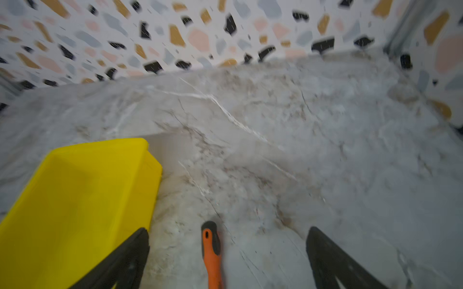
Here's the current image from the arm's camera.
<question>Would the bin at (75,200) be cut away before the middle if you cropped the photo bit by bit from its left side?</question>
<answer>Yes.</answer>
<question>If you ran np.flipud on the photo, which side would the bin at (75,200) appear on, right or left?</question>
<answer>Left.</answer>
